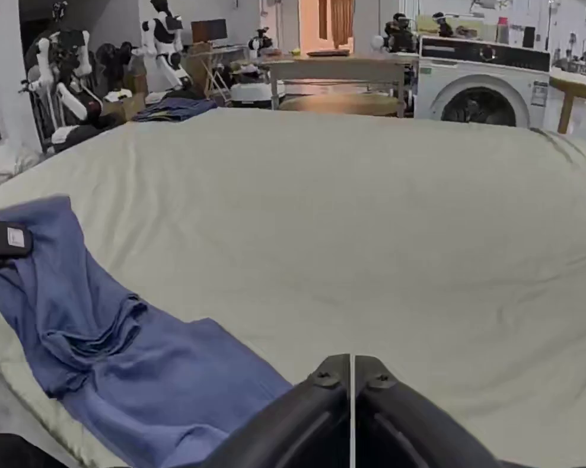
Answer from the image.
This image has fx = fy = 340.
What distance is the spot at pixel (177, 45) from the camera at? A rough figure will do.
3.50 m

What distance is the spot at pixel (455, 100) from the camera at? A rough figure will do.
1.27 m

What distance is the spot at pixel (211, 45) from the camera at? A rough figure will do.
4.82 m

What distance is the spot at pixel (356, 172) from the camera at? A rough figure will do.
0.64 m

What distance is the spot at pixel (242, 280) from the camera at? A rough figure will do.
0.39 m

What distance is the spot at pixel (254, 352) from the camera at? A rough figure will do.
0.30 m

